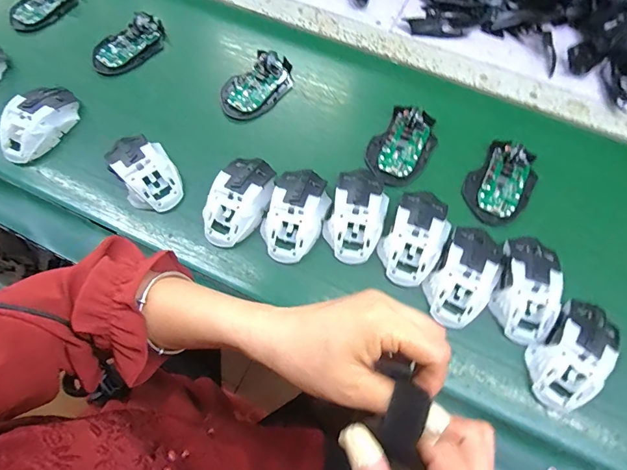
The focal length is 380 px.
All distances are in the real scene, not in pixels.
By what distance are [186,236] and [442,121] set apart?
36.9cm

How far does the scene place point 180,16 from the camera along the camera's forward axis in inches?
23.55

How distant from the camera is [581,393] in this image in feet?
1.232

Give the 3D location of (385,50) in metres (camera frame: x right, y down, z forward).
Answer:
(0.107, -0.275, 0.574)

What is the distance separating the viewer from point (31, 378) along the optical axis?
253 millimetres

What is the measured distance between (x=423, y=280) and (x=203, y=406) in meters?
0.320

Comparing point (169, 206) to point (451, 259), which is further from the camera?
point (169, 206)

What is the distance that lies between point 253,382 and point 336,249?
2.579 ft

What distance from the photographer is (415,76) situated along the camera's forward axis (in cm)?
55.6

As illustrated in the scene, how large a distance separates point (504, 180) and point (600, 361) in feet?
0.712

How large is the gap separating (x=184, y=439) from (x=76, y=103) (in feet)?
1.468

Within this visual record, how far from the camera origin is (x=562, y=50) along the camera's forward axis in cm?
56.5

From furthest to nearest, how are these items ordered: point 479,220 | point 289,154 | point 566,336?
point 289,154, point 479,220, point 566,336

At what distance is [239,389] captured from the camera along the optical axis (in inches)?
42.42

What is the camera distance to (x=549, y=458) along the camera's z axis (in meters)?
0.369

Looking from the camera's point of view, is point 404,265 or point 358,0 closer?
point 404,265

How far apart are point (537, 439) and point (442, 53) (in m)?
0.507

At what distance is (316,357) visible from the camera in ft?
0.733

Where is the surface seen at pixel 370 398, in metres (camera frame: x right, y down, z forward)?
(0.032, 0.093, 0.220)

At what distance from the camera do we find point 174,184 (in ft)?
1.517

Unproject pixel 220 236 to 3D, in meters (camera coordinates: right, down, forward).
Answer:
(-0.107, 0.002, 0.441)

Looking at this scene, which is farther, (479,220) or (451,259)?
(479,220)

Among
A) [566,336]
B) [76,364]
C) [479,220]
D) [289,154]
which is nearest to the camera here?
[76,364]
